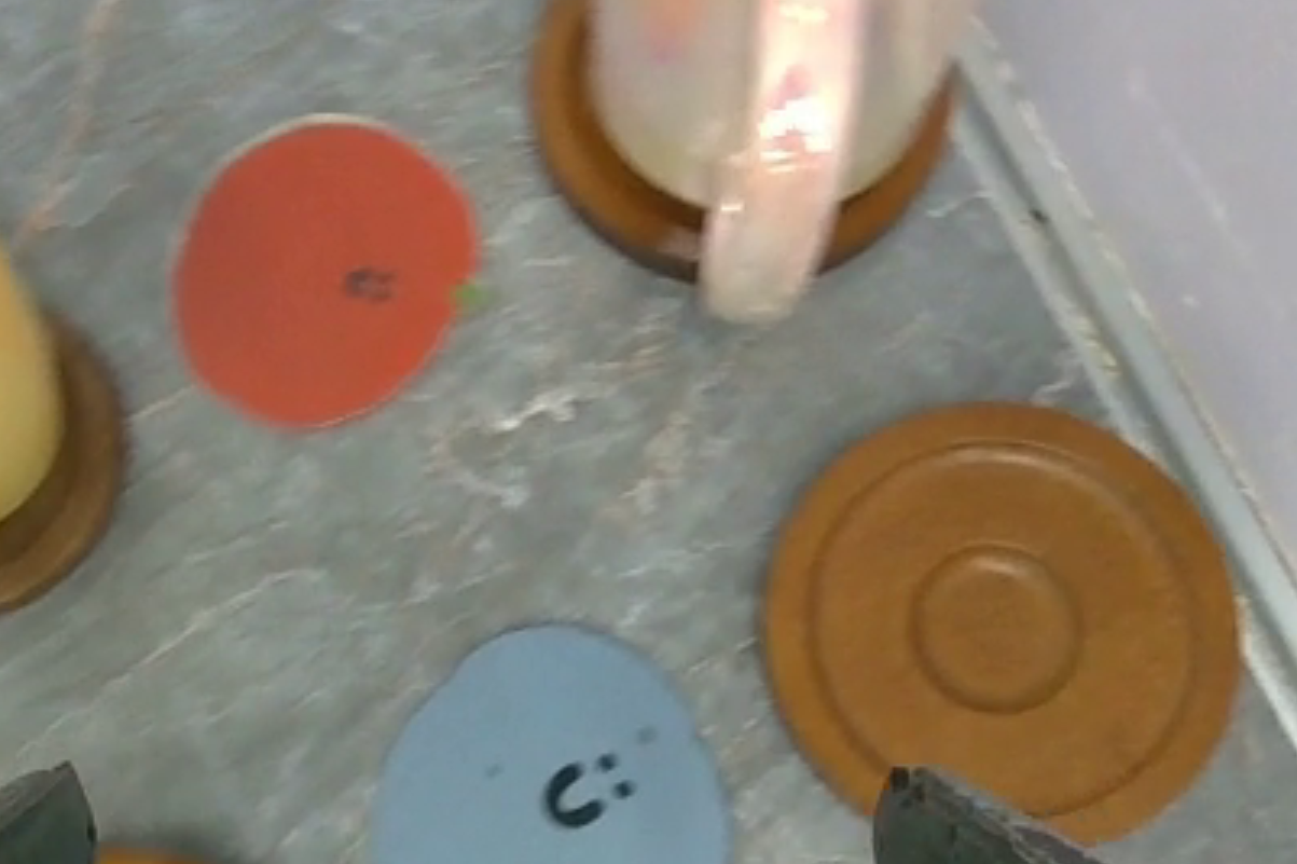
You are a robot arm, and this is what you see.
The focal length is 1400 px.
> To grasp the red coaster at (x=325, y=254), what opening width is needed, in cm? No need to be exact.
I'd put it at 8 centimeters.
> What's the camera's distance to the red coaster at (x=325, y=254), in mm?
Maybe 365 millimeters.
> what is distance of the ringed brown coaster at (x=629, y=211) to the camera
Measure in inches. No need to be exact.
That's 14 inches.
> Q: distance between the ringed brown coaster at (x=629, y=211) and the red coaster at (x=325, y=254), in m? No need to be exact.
Somewhere around 0.08 meters.
